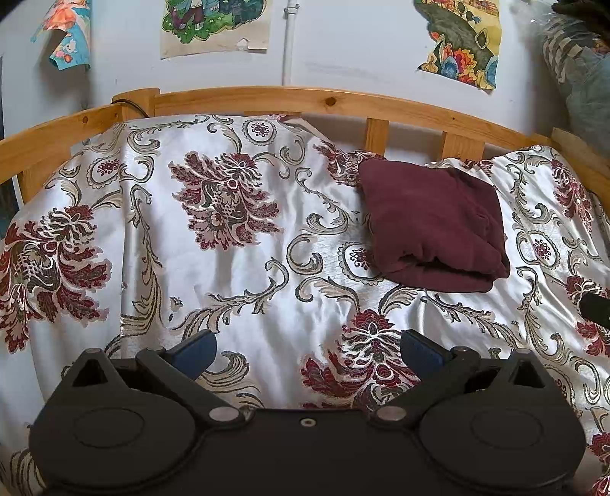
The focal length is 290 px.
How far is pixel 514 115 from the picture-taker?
1.862 feet

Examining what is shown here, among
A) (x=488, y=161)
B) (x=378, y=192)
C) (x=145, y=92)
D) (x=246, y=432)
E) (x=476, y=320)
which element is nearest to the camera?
(x=246, y=432)

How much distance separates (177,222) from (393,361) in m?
0.27

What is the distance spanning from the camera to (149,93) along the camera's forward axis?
459 millimetres

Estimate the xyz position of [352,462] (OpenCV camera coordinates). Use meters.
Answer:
(0.009, 0.039, 0.046)

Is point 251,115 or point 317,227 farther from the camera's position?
point 251,115

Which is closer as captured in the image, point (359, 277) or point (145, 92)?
point (359, 277)

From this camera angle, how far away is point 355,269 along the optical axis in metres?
0.34

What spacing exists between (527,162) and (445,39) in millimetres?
355

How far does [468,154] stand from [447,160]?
8.0 cm

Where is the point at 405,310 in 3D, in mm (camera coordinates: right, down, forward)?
(107, 52, 304)

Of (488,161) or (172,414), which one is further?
(488,161)

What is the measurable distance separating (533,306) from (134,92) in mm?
823

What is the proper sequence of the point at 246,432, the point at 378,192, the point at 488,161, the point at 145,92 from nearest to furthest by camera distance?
the point at 246,432 → the point at 378,192 → the point at 145,92 → the point at 488,161

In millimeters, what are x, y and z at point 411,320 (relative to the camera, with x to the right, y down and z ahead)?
(111, 62, 293)

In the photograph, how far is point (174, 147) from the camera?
0.35 meters

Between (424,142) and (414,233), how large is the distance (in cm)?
42.0

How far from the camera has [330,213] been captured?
0.42 metres

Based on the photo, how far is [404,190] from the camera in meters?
0.37

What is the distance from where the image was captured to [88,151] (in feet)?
1.01

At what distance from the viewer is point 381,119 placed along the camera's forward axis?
541 mm

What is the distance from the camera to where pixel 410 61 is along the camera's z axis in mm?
515

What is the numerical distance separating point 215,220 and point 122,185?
0.12 metres
